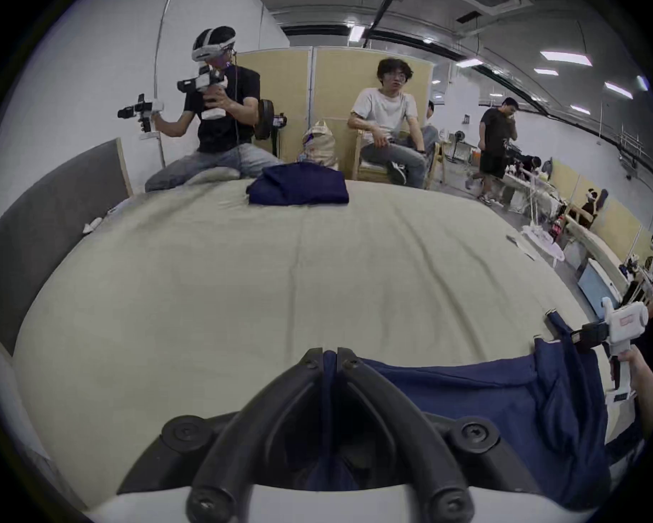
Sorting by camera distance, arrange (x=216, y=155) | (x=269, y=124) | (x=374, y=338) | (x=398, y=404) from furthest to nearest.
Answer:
(x=269, y=124) > (x=216, y=155) > (x=374, y=338) > (x=398, y=404)

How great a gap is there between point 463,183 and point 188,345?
438.3cm

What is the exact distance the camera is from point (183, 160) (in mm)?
876

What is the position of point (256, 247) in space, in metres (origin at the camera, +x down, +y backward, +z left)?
(-0.030, -0.415, 0.148)

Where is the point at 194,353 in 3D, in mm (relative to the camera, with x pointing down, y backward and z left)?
(127, -223, 182)

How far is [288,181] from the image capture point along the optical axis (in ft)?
2.025

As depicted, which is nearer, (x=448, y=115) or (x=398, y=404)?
(x=398, y=404)

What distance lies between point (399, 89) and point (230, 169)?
1.243m

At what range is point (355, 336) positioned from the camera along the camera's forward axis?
264mm

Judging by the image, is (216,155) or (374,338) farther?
(216,155)

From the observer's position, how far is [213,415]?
0.543 ft

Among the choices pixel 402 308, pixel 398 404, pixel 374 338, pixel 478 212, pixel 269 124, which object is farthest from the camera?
pixel 269 124

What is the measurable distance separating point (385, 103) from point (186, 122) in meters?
1.269

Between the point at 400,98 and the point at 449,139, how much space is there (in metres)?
6.536

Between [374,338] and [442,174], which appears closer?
[374,338]

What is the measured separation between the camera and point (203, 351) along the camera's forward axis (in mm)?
228

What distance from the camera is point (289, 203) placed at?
23.04 inches

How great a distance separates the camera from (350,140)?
4.959 ft

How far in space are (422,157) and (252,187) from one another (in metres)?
1.008

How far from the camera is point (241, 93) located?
737mm

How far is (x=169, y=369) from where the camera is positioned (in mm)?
197

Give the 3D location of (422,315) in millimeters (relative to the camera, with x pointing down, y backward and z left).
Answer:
(86, -292, -152)

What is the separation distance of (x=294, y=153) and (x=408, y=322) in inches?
67.26
